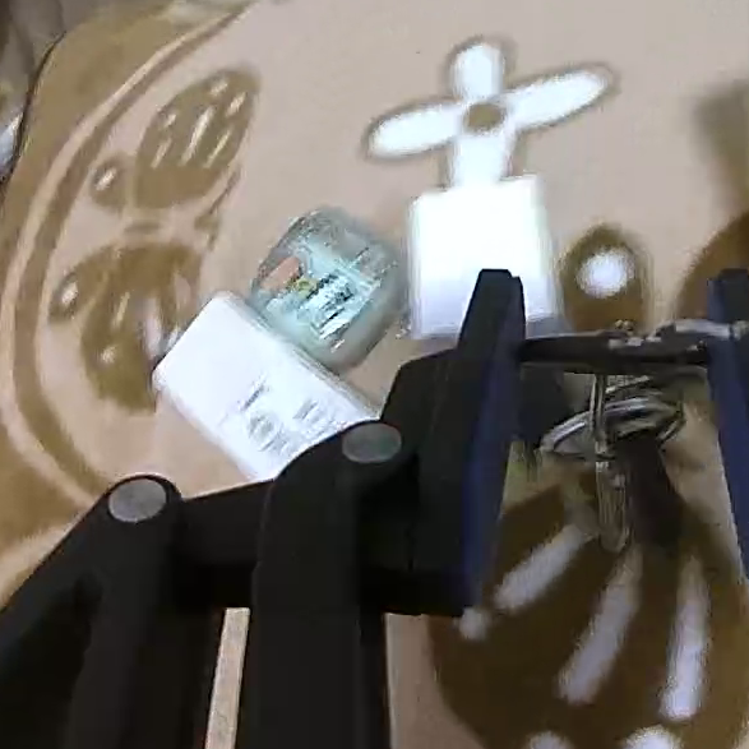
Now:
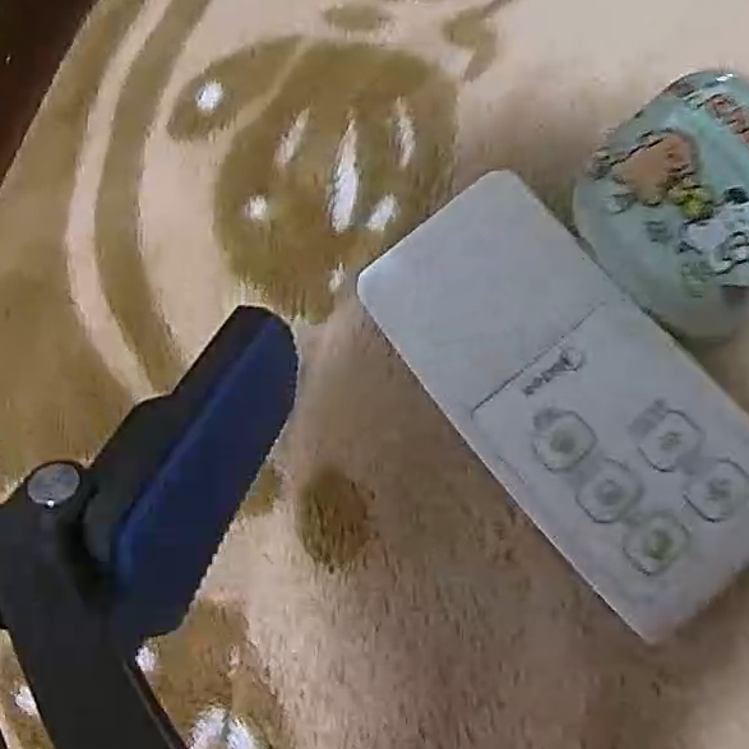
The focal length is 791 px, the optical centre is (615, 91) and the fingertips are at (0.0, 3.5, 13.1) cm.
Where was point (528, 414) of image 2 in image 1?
[244, 422]
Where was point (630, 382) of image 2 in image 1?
[291, 393]
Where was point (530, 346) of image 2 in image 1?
[241, 386]
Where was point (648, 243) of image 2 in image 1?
[285, 314]
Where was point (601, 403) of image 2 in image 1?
[279, 408]
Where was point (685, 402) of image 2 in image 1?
[319, 399]
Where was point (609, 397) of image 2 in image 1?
[282, 404]
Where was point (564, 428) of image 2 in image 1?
[263, 426]
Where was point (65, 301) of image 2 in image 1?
[5, 440]
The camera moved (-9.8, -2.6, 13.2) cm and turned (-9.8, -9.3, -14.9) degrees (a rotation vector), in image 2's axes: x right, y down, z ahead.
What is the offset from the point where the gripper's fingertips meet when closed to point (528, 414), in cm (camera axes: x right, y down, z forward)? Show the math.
Match in image 1: (244, 422)
Lens distortion: too large to triangulate
Depth ≈ 15.8 cm
Right of the camera ≈ -1.9 cm
Down from the camera ≈ 6.9 cm
From the fingertips = (right, down, depth) - fingertips = (-1.9, 6.9, 15.8) - (0.0, 3.5, 13.1) = (-1.9, 3.4, 2.7) cm
If I closed now, would that point be between the fingertips? no
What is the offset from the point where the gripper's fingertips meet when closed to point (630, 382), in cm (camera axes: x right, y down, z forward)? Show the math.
Match in image 1: (291, 393)
Lens distortion: too large to triangulate
Depth ≈ 16.1 cm
Right of the camera ≈ 0.3 cm
Down from the camera ≈ 6.2 cm
From the fingertips = (right, down, depth) - fingertips = (0.3, 6.2, 16.1) - (0.0, 3.5, 13.1) = (0.3, 2.7, 3.0) cm
If I closed now, would that point be between the fingertips? no
